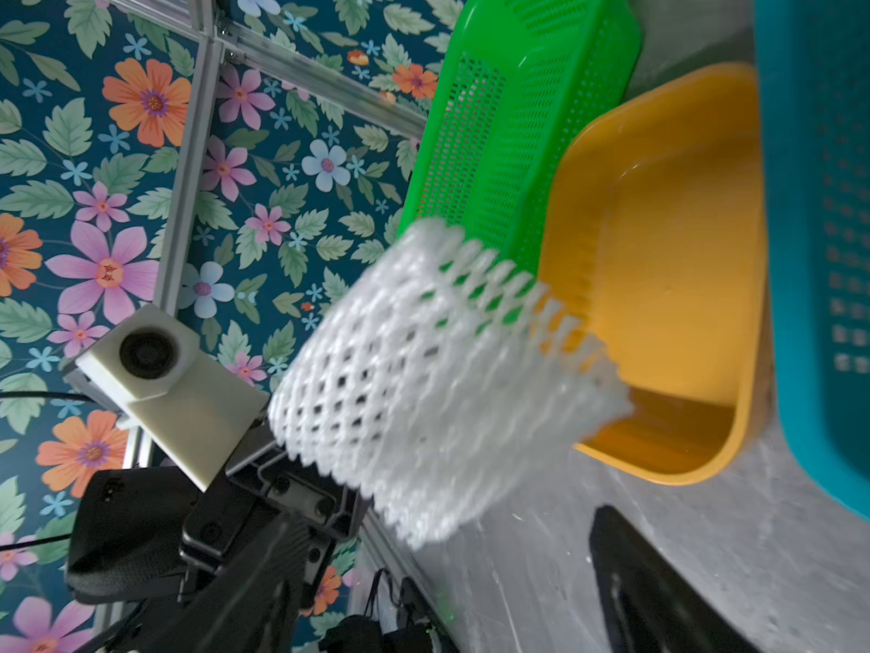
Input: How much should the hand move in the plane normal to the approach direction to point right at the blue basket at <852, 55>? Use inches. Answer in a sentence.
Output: Aligning the claw with the blue basket at <852, 55> in the tool frame takes 7.4 inches to the right and 4.5 inches up.
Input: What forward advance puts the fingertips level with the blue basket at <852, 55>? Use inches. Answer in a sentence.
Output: Counting only the direction the gripper points, the blue basket at <852, 55> is ahead of the jaw tips by 5.5 inches.
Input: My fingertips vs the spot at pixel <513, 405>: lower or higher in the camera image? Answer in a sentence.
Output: The fingertips are lower in the camera image.
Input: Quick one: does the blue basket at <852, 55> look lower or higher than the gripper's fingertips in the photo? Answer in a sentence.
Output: In the photo, the blue basket at <852, 55> appears higher than the gripper's fingertips.
